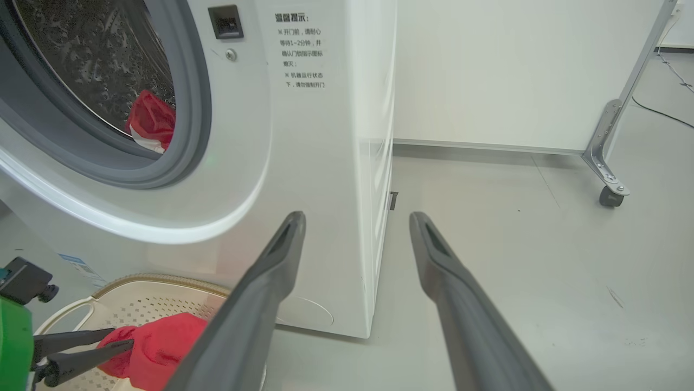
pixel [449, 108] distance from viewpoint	71.9 cm.
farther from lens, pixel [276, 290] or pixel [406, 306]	Pixel [406, 306].
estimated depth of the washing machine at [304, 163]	21.7 cm.
